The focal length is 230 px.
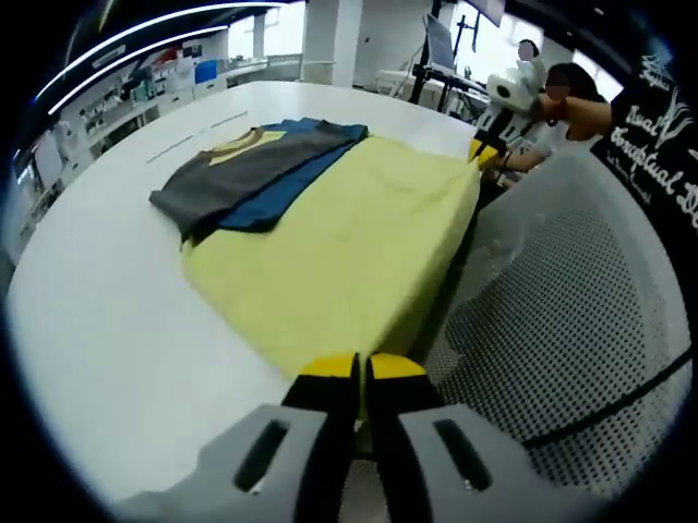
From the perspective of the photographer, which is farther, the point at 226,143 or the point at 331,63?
the point at 331,63

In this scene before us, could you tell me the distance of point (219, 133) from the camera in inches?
14.55

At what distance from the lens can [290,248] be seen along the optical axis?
18.9 cm

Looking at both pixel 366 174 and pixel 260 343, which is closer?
pixel 260 343

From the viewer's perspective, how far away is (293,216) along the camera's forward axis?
21.7 cm

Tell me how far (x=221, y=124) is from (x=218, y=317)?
49.3cm

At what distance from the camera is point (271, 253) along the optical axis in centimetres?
18.6

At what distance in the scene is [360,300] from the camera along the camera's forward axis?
0.497 feet

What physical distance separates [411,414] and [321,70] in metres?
4.19

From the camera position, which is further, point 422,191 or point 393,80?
point 393,80

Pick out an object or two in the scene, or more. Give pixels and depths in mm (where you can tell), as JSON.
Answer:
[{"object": "large yellow sheet", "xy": [349, 241], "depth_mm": 195}, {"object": "white table", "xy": [98, 316]}, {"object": "black printed shirt", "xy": [654, 131]}]

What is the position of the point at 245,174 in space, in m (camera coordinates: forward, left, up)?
(0.253, 0.143, 0.104)

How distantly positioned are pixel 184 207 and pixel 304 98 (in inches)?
21.87

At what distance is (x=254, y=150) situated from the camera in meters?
0.29

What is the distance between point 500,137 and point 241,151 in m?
0.39

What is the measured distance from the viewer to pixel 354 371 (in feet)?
0.32

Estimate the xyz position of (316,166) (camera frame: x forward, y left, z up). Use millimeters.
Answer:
(282, 55, 119)

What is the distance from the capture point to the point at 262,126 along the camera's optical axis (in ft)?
1.21
